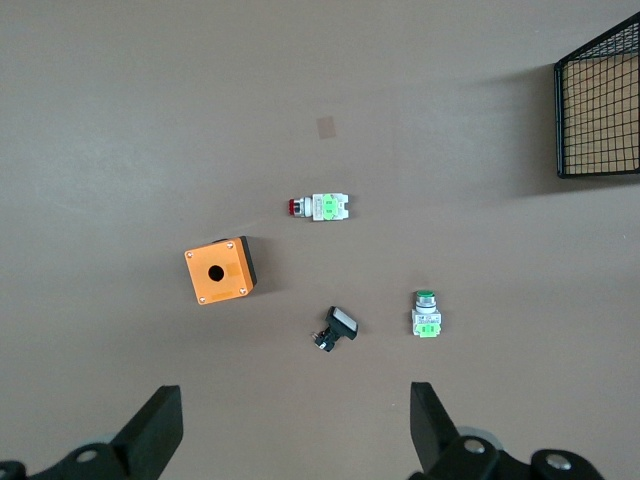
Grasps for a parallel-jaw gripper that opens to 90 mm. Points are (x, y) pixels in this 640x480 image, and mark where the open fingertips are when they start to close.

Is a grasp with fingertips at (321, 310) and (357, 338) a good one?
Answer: Yes

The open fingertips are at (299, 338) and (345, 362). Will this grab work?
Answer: No

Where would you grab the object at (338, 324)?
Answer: [[316, 305], [362, 341]]

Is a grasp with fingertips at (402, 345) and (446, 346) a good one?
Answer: No

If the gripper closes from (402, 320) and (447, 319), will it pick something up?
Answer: Yes

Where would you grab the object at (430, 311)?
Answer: [[404, 311], [444, 311]]

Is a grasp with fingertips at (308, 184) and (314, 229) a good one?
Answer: Yes

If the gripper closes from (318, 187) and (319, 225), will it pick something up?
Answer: Yes

